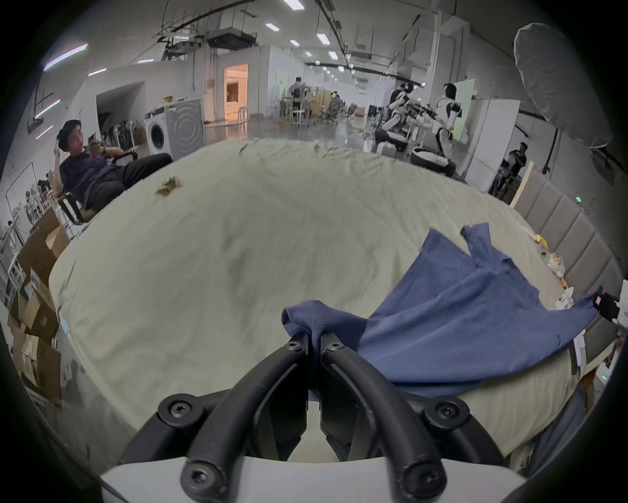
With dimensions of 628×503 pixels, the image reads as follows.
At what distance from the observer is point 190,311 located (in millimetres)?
199

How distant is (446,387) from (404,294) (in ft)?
0.47

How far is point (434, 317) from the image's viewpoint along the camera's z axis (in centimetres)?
21.1

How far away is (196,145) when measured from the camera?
72.30 inches

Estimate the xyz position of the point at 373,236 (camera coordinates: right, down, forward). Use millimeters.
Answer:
(113, -31, 342)

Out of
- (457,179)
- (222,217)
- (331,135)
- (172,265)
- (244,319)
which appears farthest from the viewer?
(331,135)

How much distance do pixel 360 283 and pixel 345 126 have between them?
6046 mm

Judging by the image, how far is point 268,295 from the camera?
0.23m

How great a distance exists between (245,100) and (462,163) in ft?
22.23

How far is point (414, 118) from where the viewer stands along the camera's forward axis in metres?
2.56

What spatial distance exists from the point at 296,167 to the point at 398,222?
0.37 m

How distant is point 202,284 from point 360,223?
0.30 meters

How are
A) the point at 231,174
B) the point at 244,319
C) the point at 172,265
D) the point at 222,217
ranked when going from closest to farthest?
the point at 244,319 → the point at 172,265 → the point at 222,217 → the point at 231,174

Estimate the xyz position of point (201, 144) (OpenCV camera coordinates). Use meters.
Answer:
(-1.500, -1.434, 1.912)

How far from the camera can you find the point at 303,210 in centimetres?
37.9

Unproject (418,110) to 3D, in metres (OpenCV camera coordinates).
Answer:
(1.615, -2.202, 2.038)

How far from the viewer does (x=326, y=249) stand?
0.30 meters

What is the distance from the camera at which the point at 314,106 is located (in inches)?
194.53

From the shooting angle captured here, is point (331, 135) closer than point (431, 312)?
No

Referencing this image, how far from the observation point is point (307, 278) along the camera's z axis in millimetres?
258

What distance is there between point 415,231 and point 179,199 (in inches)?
22.70

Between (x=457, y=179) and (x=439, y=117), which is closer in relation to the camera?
(x=439, y=117)

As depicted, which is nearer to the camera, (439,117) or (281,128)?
(439,117)
